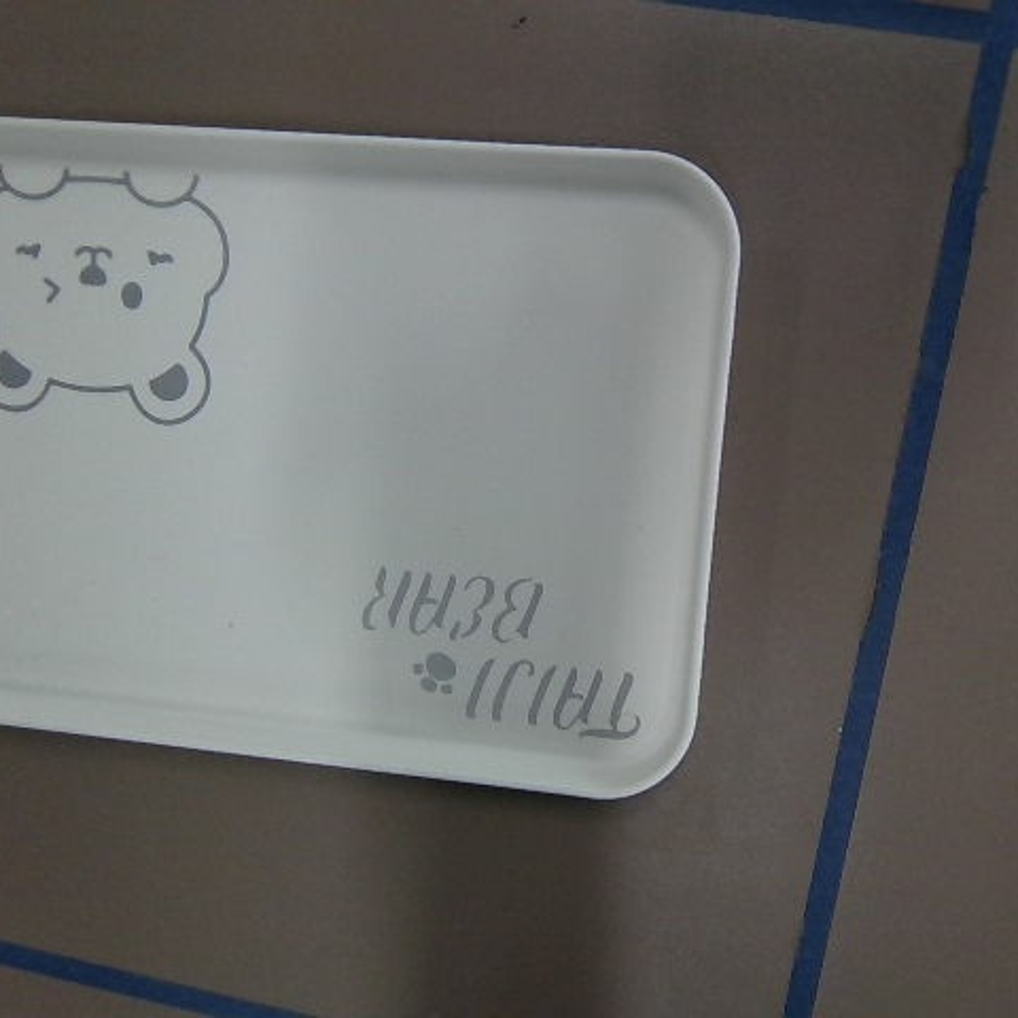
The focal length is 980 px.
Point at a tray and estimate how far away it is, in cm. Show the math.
Pixel: (317, 435)
Opposite edges: (294, 757), (327, 136)
Apparent size = √((327 − 294)² + (757 − 136)²) = 622 px
Physical size ≈ 22.4 cm
Depth = focal length × physical size ÷ apparent size = 980 × 22.4 ÷ 622 = 35.3 cm
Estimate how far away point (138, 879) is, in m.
0.38
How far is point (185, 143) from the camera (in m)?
0.35
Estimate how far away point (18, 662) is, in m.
0.38
